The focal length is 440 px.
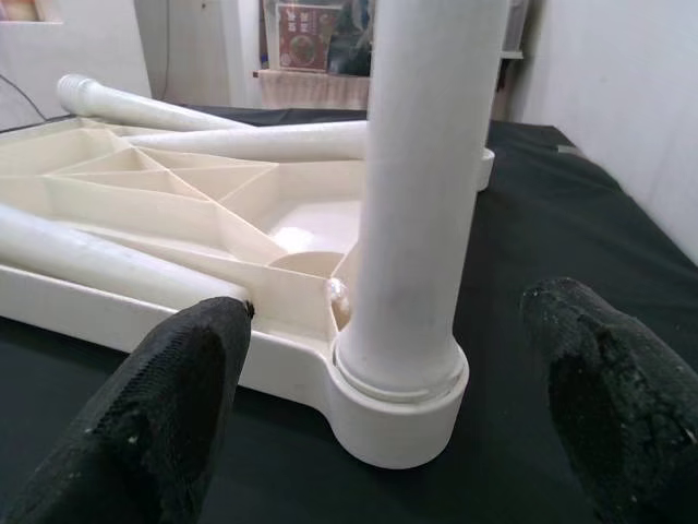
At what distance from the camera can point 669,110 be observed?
1.366ft

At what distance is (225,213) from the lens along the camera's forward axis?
0.29 m

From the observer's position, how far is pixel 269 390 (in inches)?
7.54

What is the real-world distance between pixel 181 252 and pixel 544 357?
0.19 metres

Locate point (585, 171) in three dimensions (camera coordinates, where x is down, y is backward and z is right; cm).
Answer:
(-9.8, -49.8, 26.2)

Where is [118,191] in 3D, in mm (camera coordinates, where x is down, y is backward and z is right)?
(-48, -315, -166)

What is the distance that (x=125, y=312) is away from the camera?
195mm

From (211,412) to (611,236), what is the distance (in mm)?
363

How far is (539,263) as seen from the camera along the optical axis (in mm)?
321

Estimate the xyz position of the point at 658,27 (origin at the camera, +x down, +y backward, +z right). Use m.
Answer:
(-0.239, -0.460, 0.315)

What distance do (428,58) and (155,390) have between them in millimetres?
97

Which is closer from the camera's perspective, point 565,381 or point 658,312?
point 565,381

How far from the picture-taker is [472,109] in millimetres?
118

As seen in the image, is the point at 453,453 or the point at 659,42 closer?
the point at 453,453

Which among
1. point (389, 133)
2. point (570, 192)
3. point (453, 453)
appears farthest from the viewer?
point (570, 192)

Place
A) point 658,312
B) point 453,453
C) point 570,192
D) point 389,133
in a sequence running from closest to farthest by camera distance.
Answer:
point 389,133 < point 453,453 < point 658,312 < point 570,192

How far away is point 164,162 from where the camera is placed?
40.9 cm

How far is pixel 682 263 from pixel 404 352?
0.28m

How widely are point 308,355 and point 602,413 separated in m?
0.12

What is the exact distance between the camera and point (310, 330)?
223 mm

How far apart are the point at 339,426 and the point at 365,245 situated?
0.07 metres

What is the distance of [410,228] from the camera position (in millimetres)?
132

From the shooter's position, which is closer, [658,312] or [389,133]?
[389,133]
